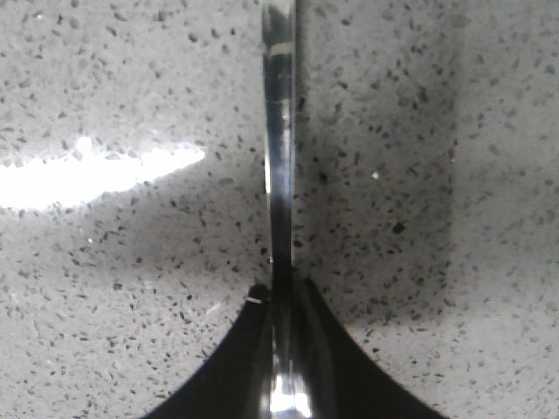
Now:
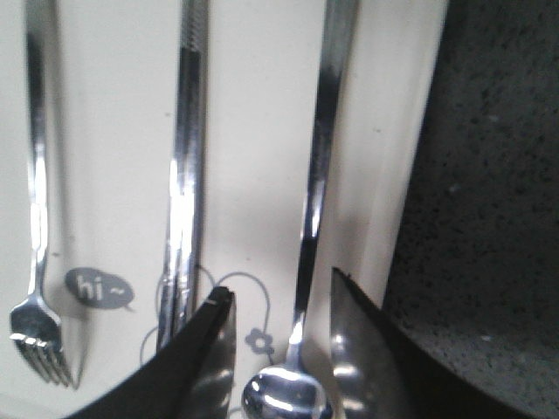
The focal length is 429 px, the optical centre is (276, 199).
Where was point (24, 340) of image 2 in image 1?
out of view
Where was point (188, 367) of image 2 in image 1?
on the gripper
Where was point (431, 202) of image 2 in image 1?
out of view
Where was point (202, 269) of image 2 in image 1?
out of view
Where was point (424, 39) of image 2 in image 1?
out of view
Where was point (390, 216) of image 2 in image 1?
out of view
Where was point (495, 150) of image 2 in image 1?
out of view
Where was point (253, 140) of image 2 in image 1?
out of view
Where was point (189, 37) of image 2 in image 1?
out of view
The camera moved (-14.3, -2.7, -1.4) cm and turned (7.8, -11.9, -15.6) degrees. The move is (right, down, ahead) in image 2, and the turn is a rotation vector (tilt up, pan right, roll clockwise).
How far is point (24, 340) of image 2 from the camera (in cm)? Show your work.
Same point in image 1: out of view, so can't triangulate
Estimated depth ≈ 17.9 cm
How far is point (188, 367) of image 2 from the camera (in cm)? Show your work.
Same point in image 1: it moves with the camera, so can't triangulate
Estimated depth ≈ 7.5 cm
